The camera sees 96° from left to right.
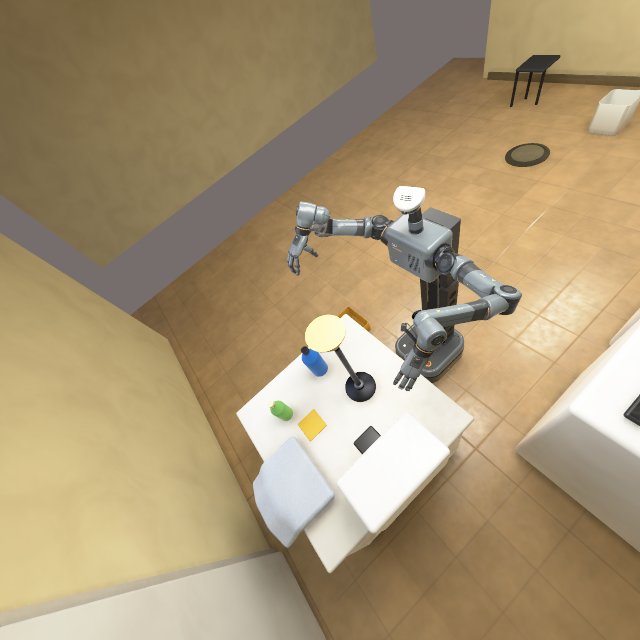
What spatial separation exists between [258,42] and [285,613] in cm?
726.0

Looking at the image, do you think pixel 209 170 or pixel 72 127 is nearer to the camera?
pixel 72 127

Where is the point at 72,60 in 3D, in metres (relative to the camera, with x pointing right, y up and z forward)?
(-3.295, 3.455, 3.844)

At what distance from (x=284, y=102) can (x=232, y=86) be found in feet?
3.516

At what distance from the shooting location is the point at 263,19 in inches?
189.15

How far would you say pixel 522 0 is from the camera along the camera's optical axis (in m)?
3.675

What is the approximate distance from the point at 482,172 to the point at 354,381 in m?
3.367

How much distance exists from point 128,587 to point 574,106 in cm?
590.5

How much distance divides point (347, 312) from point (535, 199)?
231.4cm

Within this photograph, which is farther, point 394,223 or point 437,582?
point 437,582

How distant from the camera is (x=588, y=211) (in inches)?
108.80

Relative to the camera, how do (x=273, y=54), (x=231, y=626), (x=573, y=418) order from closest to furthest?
(x=573, y=418) → (x=231, y=626) → (x=273, y=54)

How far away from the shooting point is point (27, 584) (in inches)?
35.71

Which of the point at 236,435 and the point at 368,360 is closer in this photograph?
the point at 368,360

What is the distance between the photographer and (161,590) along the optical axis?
3.819ft

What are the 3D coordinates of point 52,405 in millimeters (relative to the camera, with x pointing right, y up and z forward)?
(-1378, -441, 1488)

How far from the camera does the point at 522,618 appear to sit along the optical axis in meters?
1.589

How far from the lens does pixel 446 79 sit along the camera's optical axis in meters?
4.943

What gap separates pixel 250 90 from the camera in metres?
5.241

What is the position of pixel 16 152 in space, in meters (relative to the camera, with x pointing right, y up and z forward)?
(-4.189, 2.312, 3.986)

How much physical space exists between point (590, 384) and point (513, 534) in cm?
120.7

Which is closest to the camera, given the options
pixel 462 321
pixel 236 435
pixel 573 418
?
pixel 462 321

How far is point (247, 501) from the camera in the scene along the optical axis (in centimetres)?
237.4
